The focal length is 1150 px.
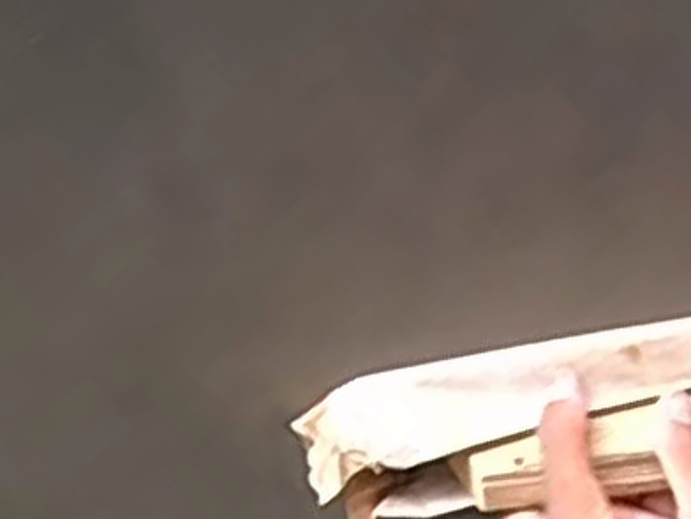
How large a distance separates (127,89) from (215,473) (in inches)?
9.70

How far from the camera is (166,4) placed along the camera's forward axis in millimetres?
346

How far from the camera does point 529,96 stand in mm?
366

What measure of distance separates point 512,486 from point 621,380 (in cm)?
6.4

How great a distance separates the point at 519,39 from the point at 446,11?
0.025 meters

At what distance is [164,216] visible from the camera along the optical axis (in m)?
0.426

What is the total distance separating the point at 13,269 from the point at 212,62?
0.150m

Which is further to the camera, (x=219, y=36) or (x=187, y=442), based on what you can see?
(x=187, y=442)

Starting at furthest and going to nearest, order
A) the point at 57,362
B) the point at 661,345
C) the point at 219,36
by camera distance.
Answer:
the point at 57,362 > the point at 661,345 > the point at 219,36

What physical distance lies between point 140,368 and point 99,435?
0.177 feet

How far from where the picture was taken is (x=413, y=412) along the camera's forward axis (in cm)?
49.0

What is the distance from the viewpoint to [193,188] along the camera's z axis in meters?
0.413

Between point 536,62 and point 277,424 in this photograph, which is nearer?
point 536,62

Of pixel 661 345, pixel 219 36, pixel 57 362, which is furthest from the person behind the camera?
pixel 57 362

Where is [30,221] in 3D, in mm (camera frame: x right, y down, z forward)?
(-116, -15, 439)

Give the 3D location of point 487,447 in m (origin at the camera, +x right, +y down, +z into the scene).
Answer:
(0.059, 0.077, 0.477)

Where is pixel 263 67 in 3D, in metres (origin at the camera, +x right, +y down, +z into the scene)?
(-0.025, -0.060, 0.359)

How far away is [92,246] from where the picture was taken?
449 millimetres

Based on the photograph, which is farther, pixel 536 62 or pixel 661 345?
pixel 661 345

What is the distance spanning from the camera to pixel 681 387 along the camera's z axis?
0.454m

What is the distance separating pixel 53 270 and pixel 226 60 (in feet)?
0.480

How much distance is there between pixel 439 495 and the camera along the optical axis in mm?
514

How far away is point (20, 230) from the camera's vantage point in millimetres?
445
